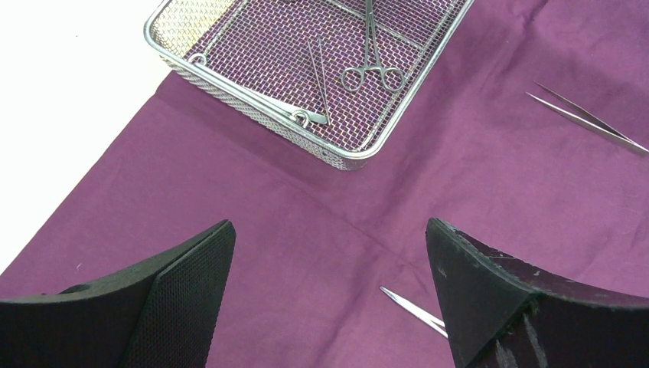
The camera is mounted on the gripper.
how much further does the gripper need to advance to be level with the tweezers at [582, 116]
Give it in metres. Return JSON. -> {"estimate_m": 0.201}
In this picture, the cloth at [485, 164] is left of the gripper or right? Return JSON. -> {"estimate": "right"}
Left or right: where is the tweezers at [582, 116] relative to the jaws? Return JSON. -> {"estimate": "right"}
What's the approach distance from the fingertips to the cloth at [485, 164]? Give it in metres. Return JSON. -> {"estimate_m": 0.153}
